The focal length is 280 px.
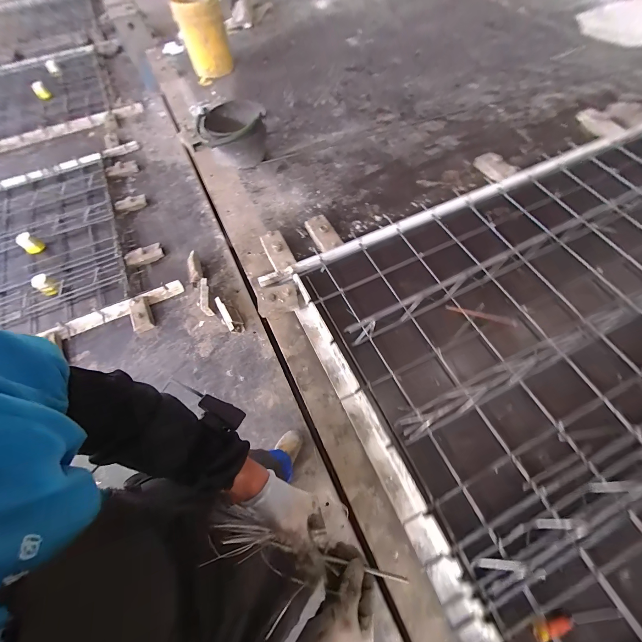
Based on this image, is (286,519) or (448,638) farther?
(448,638)

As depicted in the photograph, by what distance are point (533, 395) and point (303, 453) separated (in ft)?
3.048

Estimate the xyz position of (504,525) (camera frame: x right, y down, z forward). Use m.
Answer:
(0.512, 0.572, 0.775)

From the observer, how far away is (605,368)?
0.946 m

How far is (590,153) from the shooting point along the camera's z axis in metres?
1.452

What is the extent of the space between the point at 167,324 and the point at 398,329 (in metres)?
1.319

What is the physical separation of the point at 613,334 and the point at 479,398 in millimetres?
626

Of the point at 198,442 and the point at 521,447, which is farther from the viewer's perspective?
the point at 521,447

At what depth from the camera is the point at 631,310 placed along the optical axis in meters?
1.052

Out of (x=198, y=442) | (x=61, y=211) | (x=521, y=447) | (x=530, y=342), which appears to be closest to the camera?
(x=198, y=442)

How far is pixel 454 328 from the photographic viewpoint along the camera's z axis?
1051 millimetres

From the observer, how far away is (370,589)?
1.249 ft

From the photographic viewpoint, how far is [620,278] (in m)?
1.102

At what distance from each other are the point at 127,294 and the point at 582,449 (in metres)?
2.222

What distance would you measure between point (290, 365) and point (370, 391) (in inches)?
12.29

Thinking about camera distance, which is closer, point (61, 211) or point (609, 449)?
point (609, 449)

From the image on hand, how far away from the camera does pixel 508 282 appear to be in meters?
1.143

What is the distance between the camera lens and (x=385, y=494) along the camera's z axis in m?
0.835

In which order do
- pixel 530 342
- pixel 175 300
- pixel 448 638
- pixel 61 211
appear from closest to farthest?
1. pixel 448 638
2. pixel 530 342
3. pixel 175 300
4. pixel 61 211

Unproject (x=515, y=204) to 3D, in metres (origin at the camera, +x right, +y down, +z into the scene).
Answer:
(0.903, -0.541, 1.289)

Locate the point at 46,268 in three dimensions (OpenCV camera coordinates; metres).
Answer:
(-1.772, -0.338, 1.794)

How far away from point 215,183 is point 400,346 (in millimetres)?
1262

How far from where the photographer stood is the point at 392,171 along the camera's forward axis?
1469mm
